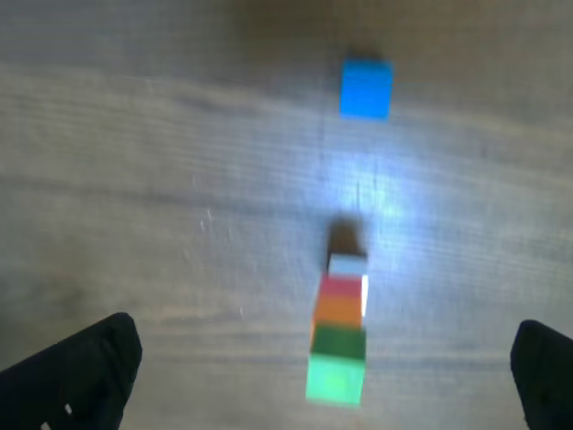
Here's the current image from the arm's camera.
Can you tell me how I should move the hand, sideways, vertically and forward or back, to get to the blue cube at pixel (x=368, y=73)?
right: 2.0 centimeters / up: 4.5 centimeters / forward: 14.1 centimeters
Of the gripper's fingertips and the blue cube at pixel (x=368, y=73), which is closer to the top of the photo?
the blue cube at pixel (x=368, y=73)
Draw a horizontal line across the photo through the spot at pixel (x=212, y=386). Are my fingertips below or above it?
above
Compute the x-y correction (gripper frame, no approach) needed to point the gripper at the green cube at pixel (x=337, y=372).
right: 0.5 centimeters / down: 7.7 centimeters
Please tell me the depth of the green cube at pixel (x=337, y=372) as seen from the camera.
18.4 centimeters
